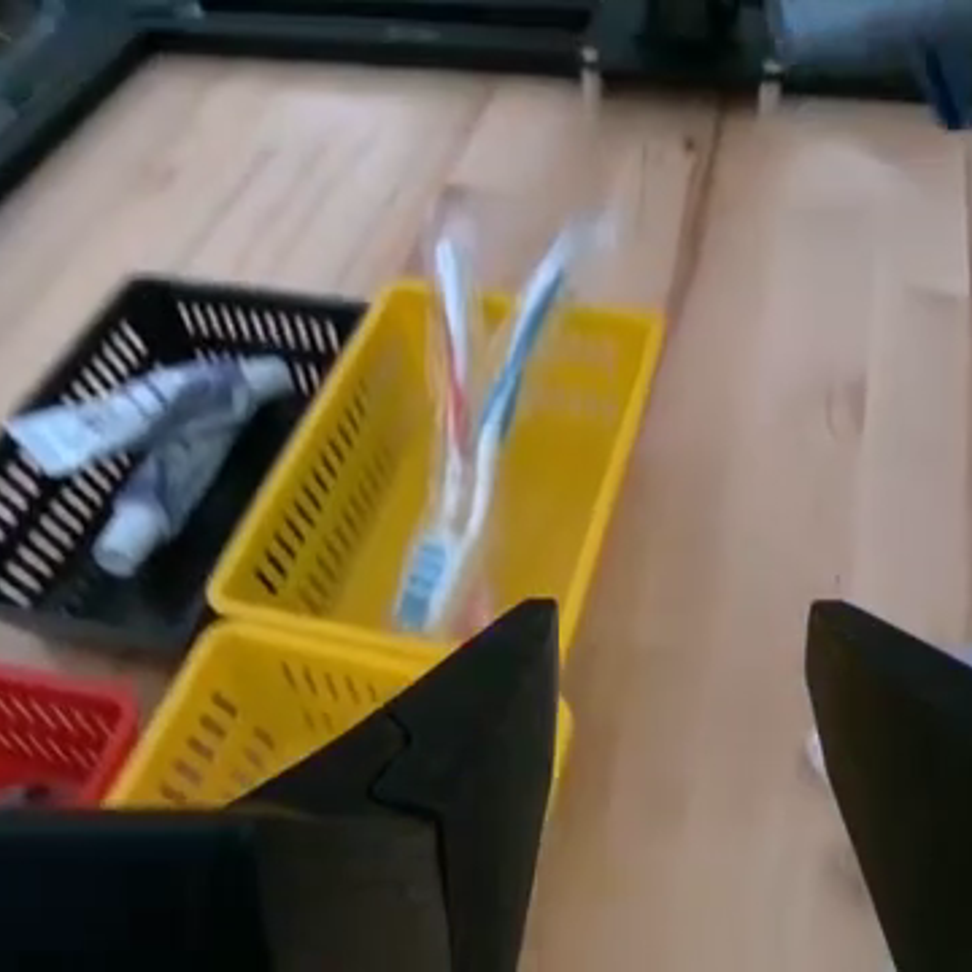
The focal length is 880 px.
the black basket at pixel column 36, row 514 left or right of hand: left
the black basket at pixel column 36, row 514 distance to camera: 32.2 cm
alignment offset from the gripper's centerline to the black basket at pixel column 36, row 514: 22.4 cm left; 6.1 cm down
